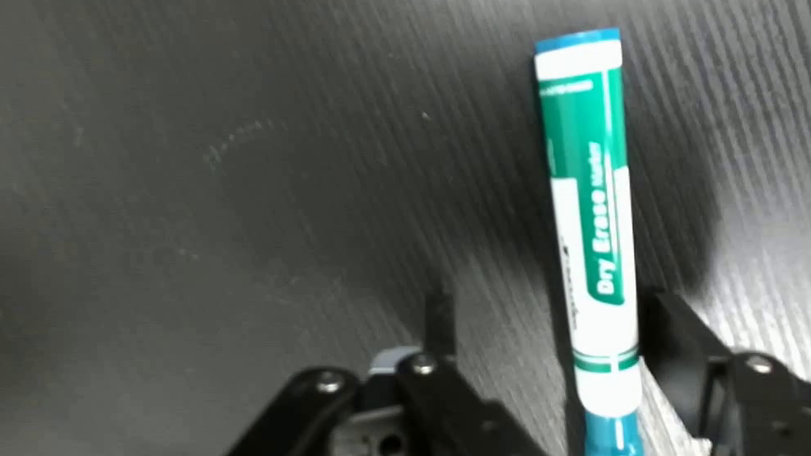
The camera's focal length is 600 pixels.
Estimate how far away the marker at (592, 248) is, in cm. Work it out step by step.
Physical size ≈ 1.8 cm
Endpoints: (559, 251), (633, 246)
Size in the image = √((633 − 559)² + (251 − 246)²) = 74 px
Distance from the camera = focal length × physical size / size in the image = 600 × 1.8 / 74 = 14.6 cm
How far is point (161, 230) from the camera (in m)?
0.172
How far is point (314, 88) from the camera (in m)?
0.159
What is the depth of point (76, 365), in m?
0.187
